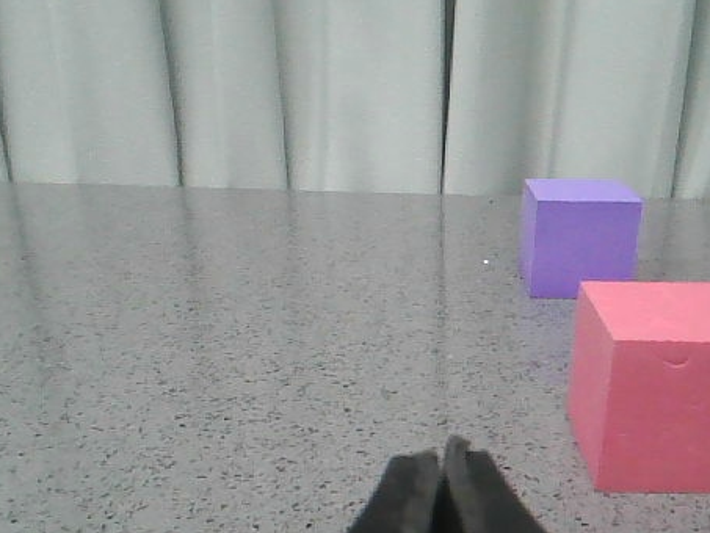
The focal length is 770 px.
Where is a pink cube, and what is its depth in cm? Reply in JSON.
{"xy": [679, 361], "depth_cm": 25.9}
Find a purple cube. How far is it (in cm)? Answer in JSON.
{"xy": [579, 223], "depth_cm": 44.7}
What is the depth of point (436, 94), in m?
0.68
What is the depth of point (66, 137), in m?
0.69
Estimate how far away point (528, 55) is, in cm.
67.4
